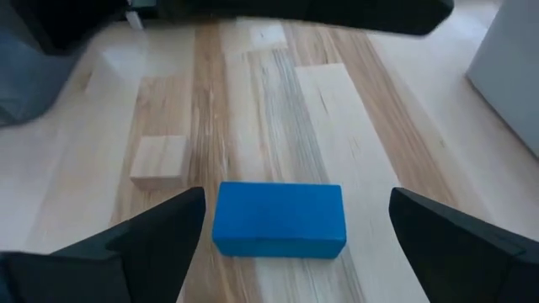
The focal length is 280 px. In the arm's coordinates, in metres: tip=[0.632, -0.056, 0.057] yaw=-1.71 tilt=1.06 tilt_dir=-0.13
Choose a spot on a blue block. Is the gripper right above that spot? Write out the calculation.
Blue block: pixel (280, 220)
Where the gripper would land: (297, 220)
Gap right in the picture ≈ -0.008 m
Gap up in the picture ≈ 0.000 m
Picture right, in the arm's axes = (cos(yaw), sin(yaw)) = (cos(-1.71), sin(-1.71)) = (-0.139, -0.990)
Picture up, in the arm's axes = (-sin(yaw), cos(yaw)) = (0.990, -0.139)
Move = gap right × picture right + gap up × picture up = -0.008 × (-0.139, -0.990) + 0.000 × (0.990, -0.139) = (0.001, 0.008) m
Goal = tip + move = (0.632, -0.056) + (0.001, 0.008) = (0.633, -0.048) m
Distance to move = √(0.001² + 0.008²) = 0.008 m
Lined up (within 0.02 m)? 0.008 < 0.02, so yes
